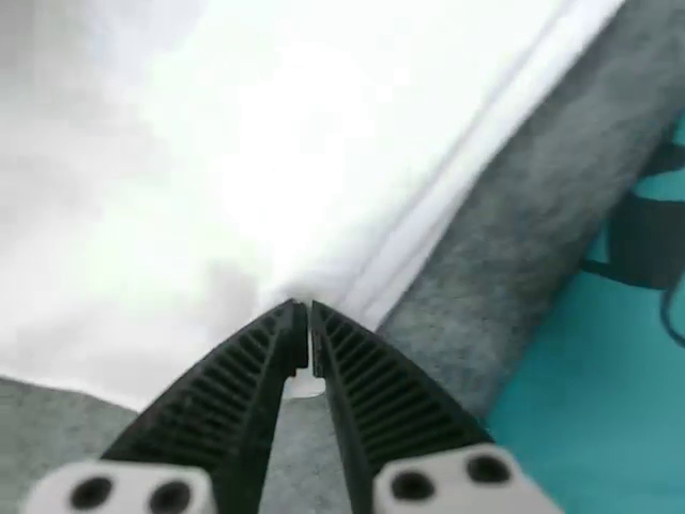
The z-distance from the camera to point (138, 110) is 120 mm.
Point (623, 441) has a depth from the camera of 119 mm.
The distance between the lens and point (33, 118) is 122 mm.
The distance from the camera to point (450, 266) is 135 mm.
